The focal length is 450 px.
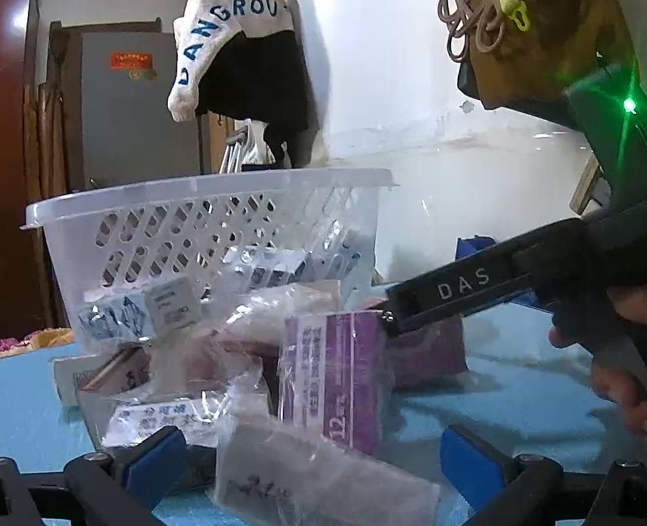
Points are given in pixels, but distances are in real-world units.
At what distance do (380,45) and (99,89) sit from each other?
2002 millimetres

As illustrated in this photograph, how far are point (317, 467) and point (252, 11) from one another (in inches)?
62.67

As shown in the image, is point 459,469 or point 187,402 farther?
point 187,402

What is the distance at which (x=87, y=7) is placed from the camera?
2.33 metres

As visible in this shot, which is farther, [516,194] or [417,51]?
[417,51]

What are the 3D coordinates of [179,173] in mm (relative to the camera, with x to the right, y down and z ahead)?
(-907, -589, 2695)

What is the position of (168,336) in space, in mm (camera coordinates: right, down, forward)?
(-74, 34, 201)

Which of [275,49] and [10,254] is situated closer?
[275,49]

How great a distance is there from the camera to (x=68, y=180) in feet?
7.83

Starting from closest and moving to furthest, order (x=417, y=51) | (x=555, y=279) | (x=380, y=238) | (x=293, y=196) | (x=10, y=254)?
(x=555, y=279)
(x=293, y=196)
(x=417, y=51)
(x=380, y=238)
(x=10, y=254)

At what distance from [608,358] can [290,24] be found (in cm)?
161.1

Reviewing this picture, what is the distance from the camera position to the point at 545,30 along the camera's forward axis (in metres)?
0.47

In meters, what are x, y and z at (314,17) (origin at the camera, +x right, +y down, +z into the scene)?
(-0.025, -0.855, 1.366)

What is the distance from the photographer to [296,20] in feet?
4.81

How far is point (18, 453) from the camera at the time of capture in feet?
0.60

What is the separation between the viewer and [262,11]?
1397 mm

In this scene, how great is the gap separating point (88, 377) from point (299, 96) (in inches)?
54.15

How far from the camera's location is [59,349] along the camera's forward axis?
34.6cm

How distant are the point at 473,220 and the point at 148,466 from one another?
911 mm

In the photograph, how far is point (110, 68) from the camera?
2344 mm

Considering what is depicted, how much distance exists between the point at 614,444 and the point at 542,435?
0.126ft

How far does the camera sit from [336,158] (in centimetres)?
137.7

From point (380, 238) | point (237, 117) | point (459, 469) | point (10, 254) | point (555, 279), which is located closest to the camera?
point (459, 469)
